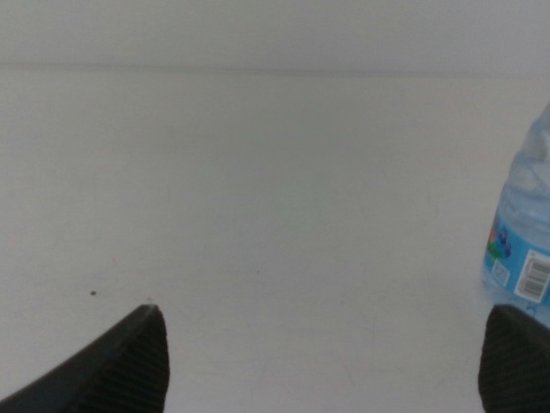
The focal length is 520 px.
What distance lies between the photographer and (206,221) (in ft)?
1.213

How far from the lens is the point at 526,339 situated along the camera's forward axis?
0.095 m

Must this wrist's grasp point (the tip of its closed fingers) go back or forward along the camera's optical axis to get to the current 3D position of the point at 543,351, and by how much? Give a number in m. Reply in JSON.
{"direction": "back", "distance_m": 0.028}

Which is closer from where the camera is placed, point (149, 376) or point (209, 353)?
point (149, 376)

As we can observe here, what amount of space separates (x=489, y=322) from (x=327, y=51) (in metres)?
0.503

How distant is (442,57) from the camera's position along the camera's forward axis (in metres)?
0.562

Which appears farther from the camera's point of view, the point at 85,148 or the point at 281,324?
the point at 85,148

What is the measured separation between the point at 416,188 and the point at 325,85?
18.8cm

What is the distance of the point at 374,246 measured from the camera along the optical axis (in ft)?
1.140

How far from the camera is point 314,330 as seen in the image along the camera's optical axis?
0.965 ft

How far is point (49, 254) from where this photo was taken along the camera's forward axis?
34.6 centimetres

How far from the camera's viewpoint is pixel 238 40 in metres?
0.580

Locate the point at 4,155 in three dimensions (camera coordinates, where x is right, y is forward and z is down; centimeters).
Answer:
(-22.2, 43.8, -4.2)

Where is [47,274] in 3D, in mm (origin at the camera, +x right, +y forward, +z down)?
(-141, 331, 42)

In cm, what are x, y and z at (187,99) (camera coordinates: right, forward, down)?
(-8.6, 51.7, -10.6)

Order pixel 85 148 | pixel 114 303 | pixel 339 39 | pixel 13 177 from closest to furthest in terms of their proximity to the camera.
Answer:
pixel 114 303, pixel 13 177, pixel 85 148, pixel 339 39

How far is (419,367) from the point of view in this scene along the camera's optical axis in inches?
10.82

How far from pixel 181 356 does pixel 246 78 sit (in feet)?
1.136

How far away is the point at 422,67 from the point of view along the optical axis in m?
0.572

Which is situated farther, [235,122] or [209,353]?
[235,122]

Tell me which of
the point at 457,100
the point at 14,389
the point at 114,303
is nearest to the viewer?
the point at 14,389

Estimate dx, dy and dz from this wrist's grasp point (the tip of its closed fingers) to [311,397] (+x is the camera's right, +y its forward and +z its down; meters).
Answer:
(0.007, 0.145, 0.065)

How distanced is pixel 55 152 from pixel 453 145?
33.9cm

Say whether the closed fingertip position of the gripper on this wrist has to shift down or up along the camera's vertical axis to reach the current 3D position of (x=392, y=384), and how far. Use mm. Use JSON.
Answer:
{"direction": "down", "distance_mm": 61}

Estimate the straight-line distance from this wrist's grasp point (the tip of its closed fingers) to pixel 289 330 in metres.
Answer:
0.181

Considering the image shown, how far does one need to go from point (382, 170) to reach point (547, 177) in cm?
18.9
